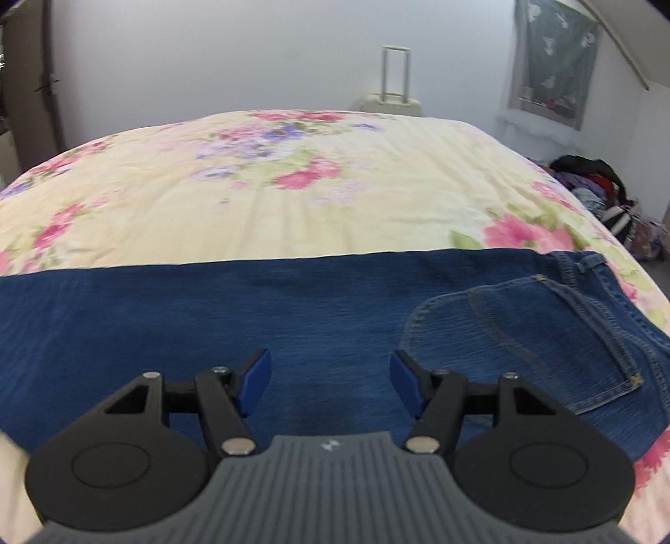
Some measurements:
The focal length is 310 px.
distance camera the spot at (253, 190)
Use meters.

0.412

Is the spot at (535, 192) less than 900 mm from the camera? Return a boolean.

True

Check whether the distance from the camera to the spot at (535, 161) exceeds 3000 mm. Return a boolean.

False

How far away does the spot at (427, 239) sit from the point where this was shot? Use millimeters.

320

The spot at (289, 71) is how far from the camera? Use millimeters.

1573

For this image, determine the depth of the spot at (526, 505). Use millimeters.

35

